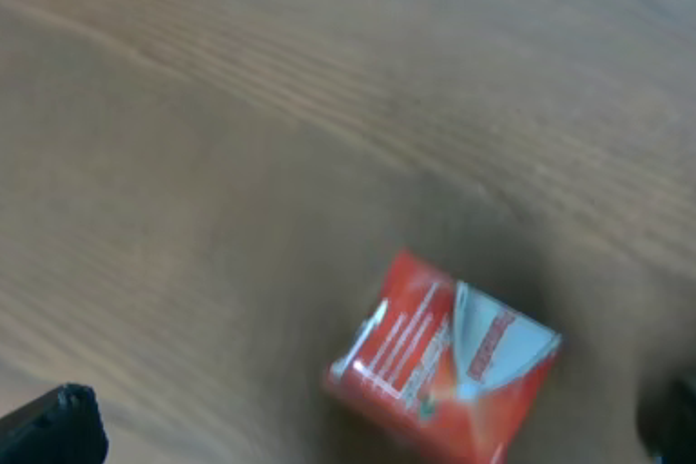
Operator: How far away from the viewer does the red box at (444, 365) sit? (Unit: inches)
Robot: 9.8 inches
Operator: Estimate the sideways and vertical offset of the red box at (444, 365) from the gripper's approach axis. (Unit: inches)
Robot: right: 1.3 inches and down: 3.9 inches
